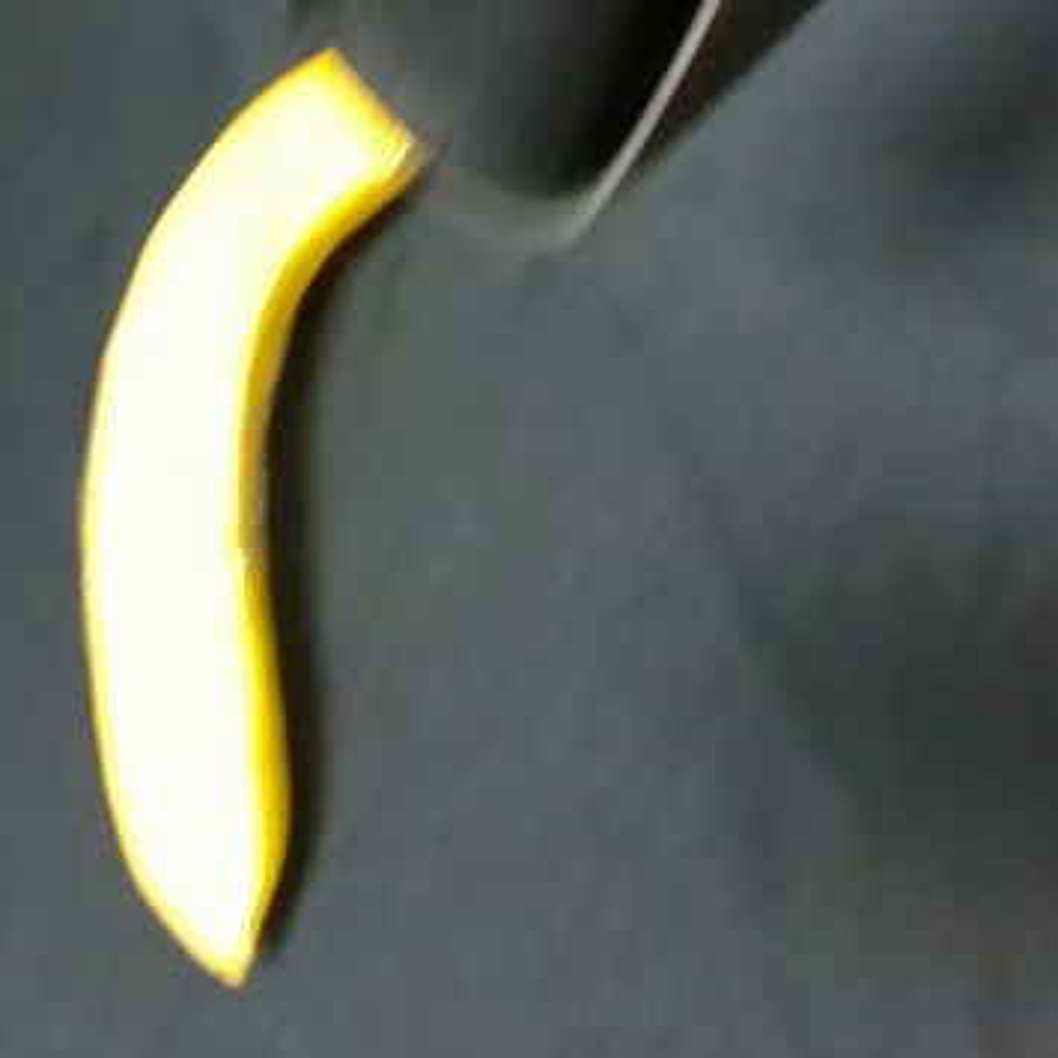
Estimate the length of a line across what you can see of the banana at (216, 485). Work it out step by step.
Real size ≈ 16.9 cm
Edge pixels: (137, 886), (300, 68)
Size in the image = sqrt((300 - 137)^2 + (886 - 68)^2) = 834 px
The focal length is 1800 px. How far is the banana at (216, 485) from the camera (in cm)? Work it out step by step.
Depth = focal length * real size / size in the image = 1800 * 16.9 / 834 = 36.5 cm
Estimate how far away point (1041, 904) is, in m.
0.339
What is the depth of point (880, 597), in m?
0.360
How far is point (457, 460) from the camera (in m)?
0.379
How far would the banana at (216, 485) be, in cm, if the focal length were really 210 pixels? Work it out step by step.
Depth = focal length * real size / size in the image = 210 * 16.9 / 834 = 4.3 cm
